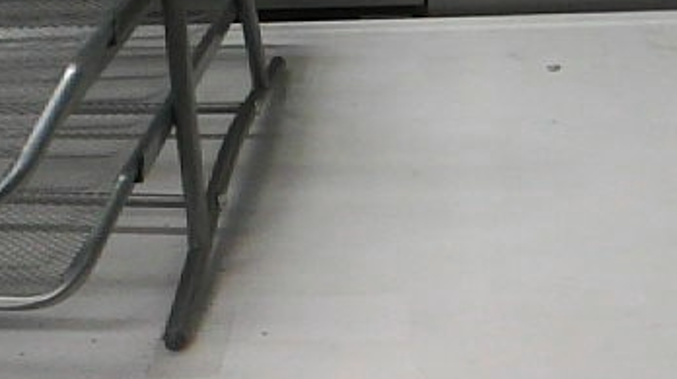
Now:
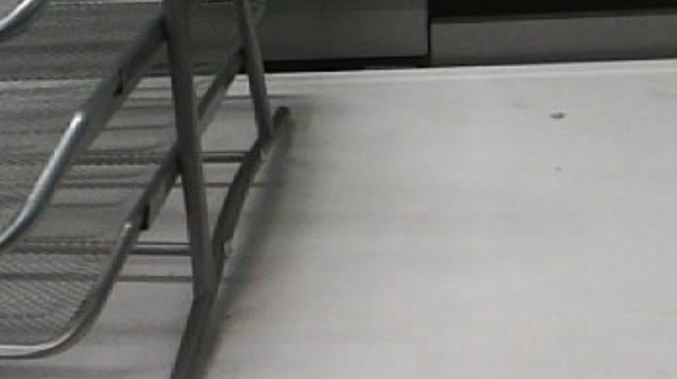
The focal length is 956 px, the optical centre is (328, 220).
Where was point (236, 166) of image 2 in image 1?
[230, 117]
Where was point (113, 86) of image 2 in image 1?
[106, 37]
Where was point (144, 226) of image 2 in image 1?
[139, 178]
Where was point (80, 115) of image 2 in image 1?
[73, 66]
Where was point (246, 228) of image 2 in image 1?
[240, 180]
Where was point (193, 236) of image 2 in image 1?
[187, 188]
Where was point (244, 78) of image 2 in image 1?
[238, 27]
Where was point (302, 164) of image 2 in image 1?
[297, 115]
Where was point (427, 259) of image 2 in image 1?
[421, 212]
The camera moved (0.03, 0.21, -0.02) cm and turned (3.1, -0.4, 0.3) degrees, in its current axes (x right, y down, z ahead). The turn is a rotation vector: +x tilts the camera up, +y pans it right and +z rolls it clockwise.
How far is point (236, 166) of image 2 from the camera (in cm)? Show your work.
Same point in image 1: (230, 117)
Lens distortion: small
Corrected for the turn = (230, 117) rotated by (-3.1, 0.4, -0.3) degrees = (237, 170)
Parallax in y = 170 - 166 = 4 px, too small to triangulate
Depth by eye: about 56.0 cm
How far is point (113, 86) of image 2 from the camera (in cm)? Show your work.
Same point in image 1: (106, 37)
Lens distortion: small
Corrected for the turn = (106, 37) rotated by (-3.1, 0.4, -0.3) degrees = (114, 91)
Parallax in y = 91 - 86 = 5 px, too small to triangulate
Depth by eye: about 35.3 cm
